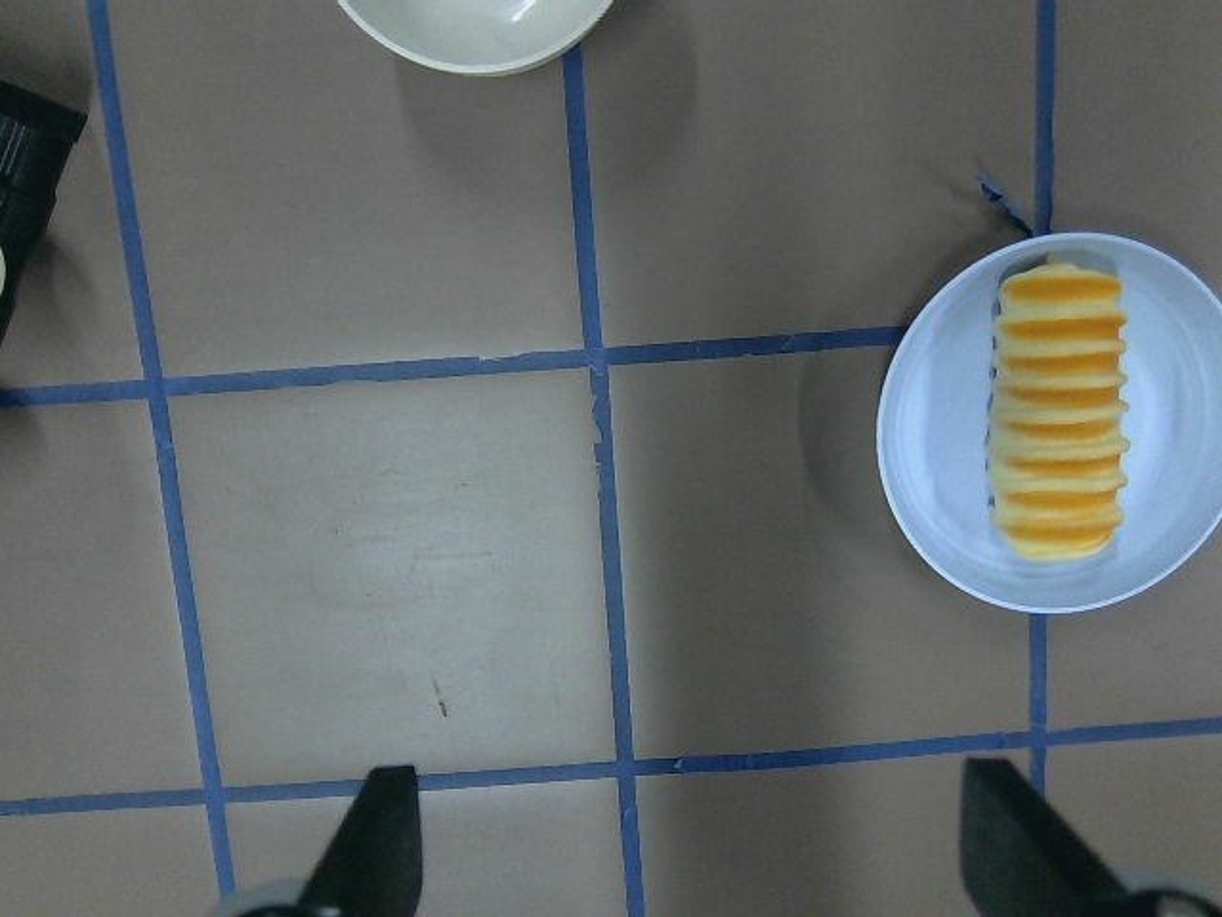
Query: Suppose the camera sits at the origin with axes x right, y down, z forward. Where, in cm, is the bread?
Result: (22.3, -1.1, 44.5)
